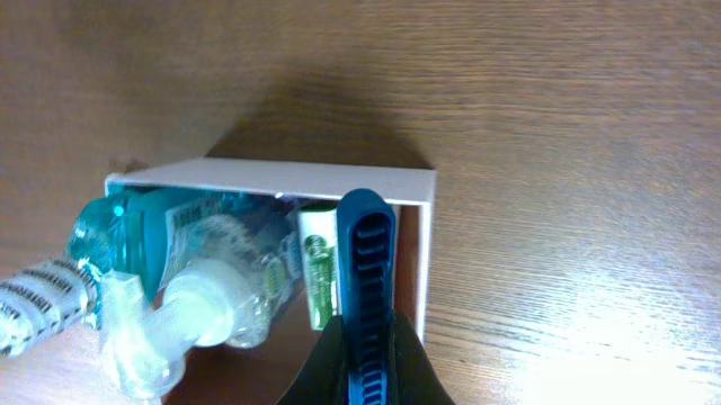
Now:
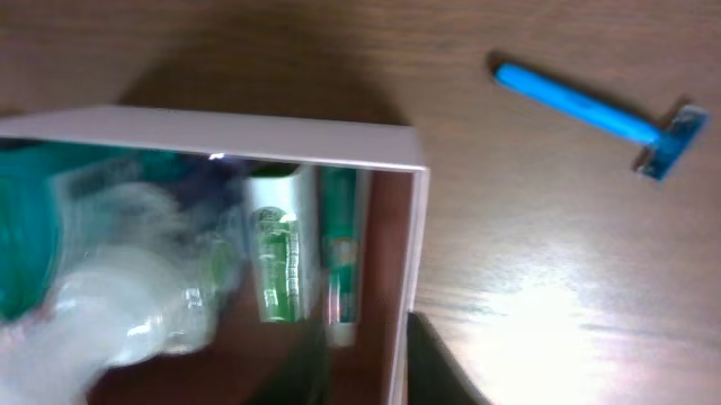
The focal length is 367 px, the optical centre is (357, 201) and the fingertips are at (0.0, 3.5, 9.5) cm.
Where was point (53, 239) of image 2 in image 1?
[165, 255]
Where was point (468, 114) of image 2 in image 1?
[482, 157]
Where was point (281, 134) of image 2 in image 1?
[325, 178]
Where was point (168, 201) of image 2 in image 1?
[240, 228]
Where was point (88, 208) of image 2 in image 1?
[188, 233]
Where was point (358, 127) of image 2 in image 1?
[388, 171]
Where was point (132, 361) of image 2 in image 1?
[212, 345]
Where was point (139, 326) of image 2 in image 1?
[218, 318]
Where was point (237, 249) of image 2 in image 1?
[288, 267]
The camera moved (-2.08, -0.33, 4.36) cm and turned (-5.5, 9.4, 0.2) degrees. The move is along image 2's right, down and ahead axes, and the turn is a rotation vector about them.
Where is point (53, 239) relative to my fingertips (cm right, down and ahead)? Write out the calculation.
Same point in image 1: (165, 255)
Lens distortion: small, but there's too little parallax to triangulate reliably
Estimated depth ≈ 14.8 cm
Right of the camera = (x − centre x) × depth / focal length = (53 − 357) × 14.8 / 367 = -12.3 cm
Down from the camera = (y − centre y) × depth / focal length = (239 − 201) × 14.8 / 367 = 1.5 cm
Offset = (right, down, depth) − fingertips = (-12.3, 1.5, 14.8) − (0.0, 3.5, 9.5) = (-12.3, -2.0, 5.3) cm
If I closed now, would that point be between the fingertips? no
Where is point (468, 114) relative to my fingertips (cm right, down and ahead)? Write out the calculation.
Same point in image 1: (482, 157)
Lens distortion: small
Corrected for the turn = (482, 157) rotated by (5.5, -9.4, -0.2) degrees = (419, 123)
Parallax in x = 419 − 468 = -49 px
Pixels from centre = 419 − 357 = 62 px
Depth = (focal length × move right − pixels from centre × move ahead) / parallax = (367 × (-2.08) − 62 × 4.36) / (-49) = (-763.36 − 270.32) / (-49) = -1033.68 / (-49) = 21.1 cm
Right of the camera = (x − centre x) × depth / focal length = (468 − 357) × 21.1 / 367 = 6.4 cm
Down from the camera = (y − centre y) × depth / focal length = (114 − 201) × 21.1 / 367 = -5.0 cm
Offset = (right, down, depth) − fingertips = (6.4, -5.0, 21.1) − (0.0, 3.5, 9.5) = (6.4, -8.5, 11.6) cm
If I closed now, would that point be between the fingertips? no
